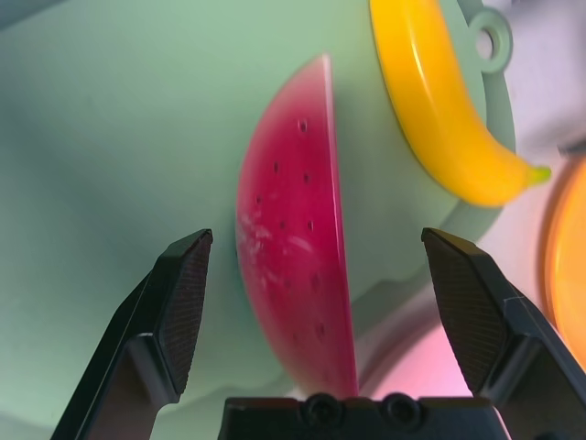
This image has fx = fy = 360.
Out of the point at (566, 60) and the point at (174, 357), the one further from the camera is the point at (566, 60).
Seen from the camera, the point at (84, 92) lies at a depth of 0.147 meters.
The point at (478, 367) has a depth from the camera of 0.088 meters.
